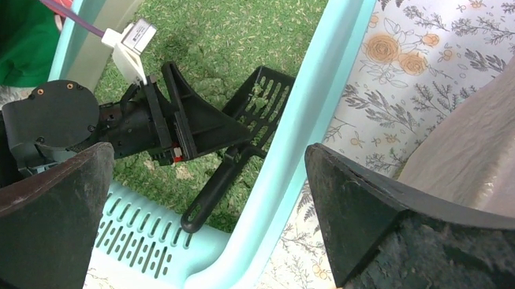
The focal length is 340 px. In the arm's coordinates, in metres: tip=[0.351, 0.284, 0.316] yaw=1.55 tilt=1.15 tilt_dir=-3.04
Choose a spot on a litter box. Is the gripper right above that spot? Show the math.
Litter box: pixel (210, 261)
Going straight down, the gripper lands at: (259, 174)
Error right in the image: about -0.051 m
Error up in the image: about -0.079 m
Image right, in the arm's axes = (cos(yaw), sin(yaw)) = (cos(1.55), sin(1.55)) = (0.021, 1.000)
Image up, in the arm's axes = (-sin(yaw), cos(yaw)) = (-1.000, 0.021)
Move = error right * image right + error up * image up = -0.051 * (0.021, 1.000) + (-0.079) * (-1.000, 0.021) = (0.078, -0.053) m
Target = tip + move = (0.351, 0.284) + (0.078, -0.053) = (0.429, 0.231) m
Length of the move = sqrt(0.078^2 + (-0.053)^2) = 0.094 m
Lined up (within 0.02 m)? 0.094 >= 0.02, so no
